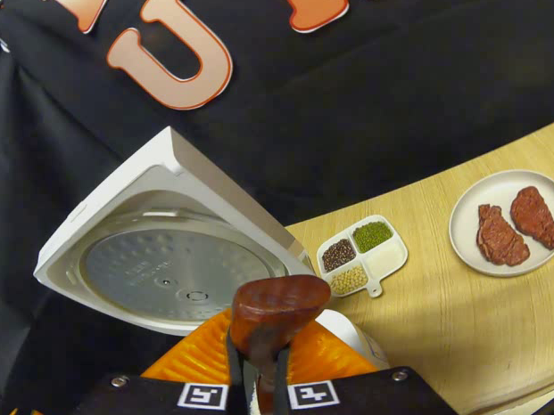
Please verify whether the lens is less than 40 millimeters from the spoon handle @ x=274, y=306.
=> No
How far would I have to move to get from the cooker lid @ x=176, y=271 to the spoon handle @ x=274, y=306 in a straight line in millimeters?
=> 173 millimeters
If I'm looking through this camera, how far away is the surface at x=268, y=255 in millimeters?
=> 216 millimeters
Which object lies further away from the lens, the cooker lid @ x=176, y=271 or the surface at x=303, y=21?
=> The surface at x=303, y=21
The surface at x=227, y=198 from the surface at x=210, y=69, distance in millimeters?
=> 527 millimeters
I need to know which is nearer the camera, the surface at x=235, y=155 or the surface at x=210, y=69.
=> The surface at x=210, y=69
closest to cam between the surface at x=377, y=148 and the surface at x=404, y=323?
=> The surface at x=404, y=323
